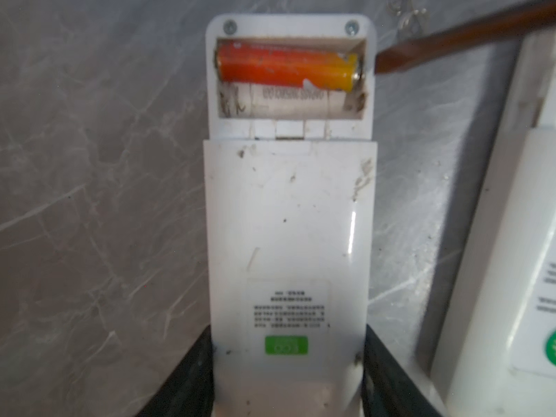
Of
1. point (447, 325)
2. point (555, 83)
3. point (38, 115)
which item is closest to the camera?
point (555, 83)

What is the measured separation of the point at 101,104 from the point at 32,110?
3.6cm

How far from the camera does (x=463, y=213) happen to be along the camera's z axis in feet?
0.27

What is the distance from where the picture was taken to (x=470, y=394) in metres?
0.08

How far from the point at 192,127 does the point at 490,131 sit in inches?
4.28

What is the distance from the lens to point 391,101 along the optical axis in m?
0.08

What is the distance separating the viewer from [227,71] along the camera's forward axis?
0.239 feet

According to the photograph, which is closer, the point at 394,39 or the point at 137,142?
the point at 394,39

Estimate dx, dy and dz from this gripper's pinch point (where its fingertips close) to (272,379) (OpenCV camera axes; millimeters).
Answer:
(-5, 7, -12)

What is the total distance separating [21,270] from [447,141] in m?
0.20

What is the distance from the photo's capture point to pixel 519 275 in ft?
0.22

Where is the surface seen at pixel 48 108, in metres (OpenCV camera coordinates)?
(-0.101, -0.041, 0.107)

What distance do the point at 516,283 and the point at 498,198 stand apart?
0.03m

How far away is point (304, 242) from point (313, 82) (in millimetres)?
48

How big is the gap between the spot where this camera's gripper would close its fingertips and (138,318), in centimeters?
7.5

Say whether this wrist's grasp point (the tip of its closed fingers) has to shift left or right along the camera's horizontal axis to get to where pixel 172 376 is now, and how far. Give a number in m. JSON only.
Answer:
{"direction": "left", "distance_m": 0.033}

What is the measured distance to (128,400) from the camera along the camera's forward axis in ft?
0.42

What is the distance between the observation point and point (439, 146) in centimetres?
7.9

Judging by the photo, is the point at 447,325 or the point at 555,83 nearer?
the point at 555,83

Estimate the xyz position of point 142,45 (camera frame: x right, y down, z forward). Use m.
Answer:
(-0.053, -0.060, 0.094)

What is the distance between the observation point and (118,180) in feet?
0.35

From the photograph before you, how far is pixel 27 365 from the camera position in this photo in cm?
13.9

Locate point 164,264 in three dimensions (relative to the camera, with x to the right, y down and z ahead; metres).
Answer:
(-0.052, 0.024, 0.110)

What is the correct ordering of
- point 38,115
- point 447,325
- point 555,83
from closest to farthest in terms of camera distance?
point 555,83
point 447,325
point 38,115

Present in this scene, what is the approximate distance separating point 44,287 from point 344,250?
0.500ft

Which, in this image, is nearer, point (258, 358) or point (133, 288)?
point (258, 358)

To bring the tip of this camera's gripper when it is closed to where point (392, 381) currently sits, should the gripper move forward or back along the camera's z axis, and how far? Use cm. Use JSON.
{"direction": "back", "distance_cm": 3.0}
